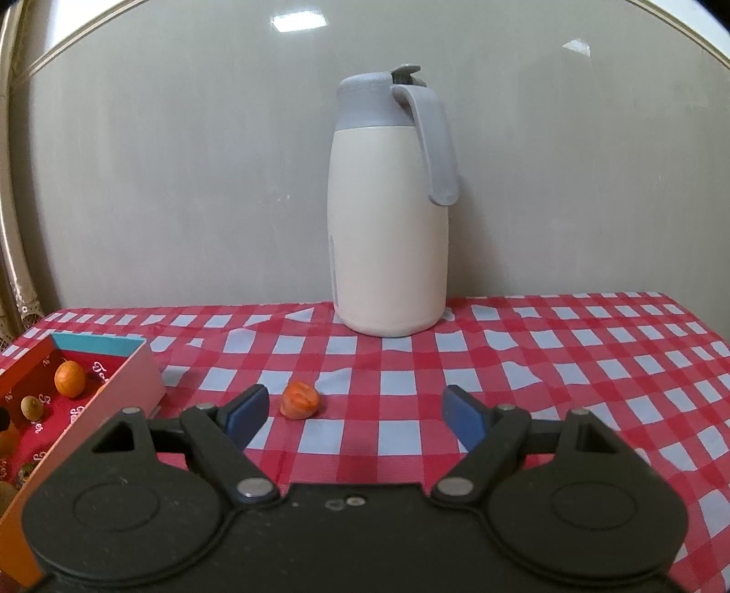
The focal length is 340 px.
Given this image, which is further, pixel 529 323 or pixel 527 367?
pixel 529 323

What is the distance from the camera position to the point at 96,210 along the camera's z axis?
17.31 inches

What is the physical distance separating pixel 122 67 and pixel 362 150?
45.1 cm

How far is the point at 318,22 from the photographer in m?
0.320

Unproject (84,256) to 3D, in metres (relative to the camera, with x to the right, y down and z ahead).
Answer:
(-0.505, -0.098, 0.478)

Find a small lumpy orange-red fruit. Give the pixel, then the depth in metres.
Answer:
(299, 400), 0.242 metres

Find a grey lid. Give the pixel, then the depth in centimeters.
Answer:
(371, 106), 26.3 centimeters

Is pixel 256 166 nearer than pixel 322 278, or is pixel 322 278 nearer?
pixel 256 166

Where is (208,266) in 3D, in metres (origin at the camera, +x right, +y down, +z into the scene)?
(-0.220, -0.064, 0.473)

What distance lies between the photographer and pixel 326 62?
346 mm

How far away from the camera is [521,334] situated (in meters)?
0.334

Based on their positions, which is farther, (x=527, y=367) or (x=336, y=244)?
(x=336, y=244)

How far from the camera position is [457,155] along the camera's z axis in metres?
0.388

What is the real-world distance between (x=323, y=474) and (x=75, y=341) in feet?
0.948

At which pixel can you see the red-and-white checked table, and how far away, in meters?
(570, 365), 0.276 meters

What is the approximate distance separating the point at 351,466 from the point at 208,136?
435mm

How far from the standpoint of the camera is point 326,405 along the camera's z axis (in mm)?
261

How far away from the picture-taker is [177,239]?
0.457 meters

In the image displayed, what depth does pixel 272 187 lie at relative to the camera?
0.420 m

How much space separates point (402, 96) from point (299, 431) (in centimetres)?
27.9
